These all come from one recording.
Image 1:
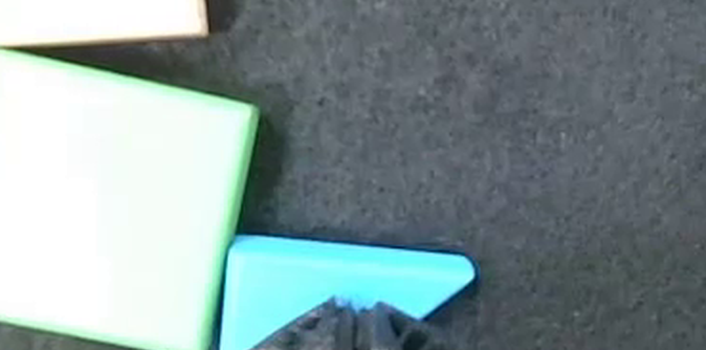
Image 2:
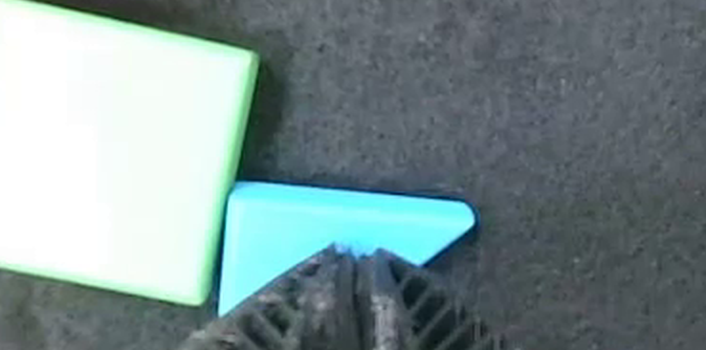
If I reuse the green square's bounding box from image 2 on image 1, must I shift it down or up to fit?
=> down
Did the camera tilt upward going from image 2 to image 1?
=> yes
